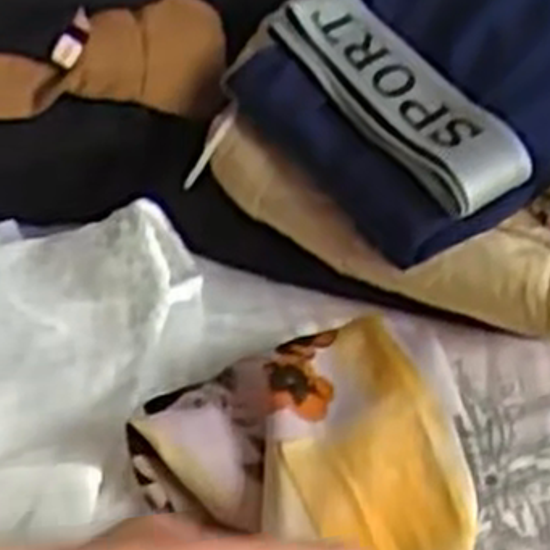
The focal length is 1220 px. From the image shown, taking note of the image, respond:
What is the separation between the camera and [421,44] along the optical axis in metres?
0.610

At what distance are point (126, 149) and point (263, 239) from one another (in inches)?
3.22

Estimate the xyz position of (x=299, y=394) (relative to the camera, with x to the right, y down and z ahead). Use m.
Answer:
(0.010, 0.050, 0.515)

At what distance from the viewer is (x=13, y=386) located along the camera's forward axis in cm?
55.6

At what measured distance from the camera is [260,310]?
61.0cm

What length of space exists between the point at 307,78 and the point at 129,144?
0.096 m

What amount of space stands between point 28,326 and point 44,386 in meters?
0.041

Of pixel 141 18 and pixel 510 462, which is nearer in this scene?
pixel 510 462

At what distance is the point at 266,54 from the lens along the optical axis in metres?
0.608

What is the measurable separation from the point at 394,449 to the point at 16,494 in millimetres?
157

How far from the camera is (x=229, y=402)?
53.4cm

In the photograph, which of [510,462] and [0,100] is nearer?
[510,462]

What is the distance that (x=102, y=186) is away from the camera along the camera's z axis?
2.054 ft

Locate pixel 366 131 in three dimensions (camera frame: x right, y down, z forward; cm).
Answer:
(4.3, -6.7, 57.9)

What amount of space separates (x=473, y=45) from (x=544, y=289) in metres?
0.130

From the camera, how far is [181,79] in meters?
0.624

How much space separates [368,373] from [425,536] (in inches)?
3.36

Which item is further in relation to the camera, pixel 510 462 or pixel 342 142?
pixel 342 142

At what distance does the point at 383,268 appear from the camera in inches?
23.00

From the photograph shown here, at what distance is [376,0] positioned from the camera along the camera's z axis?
2.051ft

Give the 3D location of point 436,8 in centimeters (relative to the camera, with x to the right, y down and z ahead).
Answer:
(8.0, -13.0, 61.5)
